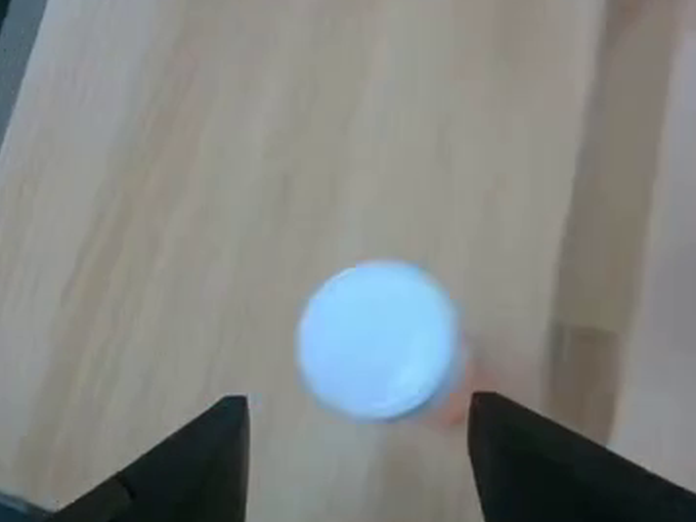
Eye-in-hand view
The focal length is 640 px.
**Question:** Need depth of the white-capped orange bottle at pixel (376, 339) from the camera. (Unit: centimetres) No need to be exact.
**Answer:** ~10 centimetres

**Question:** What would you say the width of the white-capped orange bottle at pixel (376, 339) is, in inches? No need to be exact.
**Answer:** ~1 inch

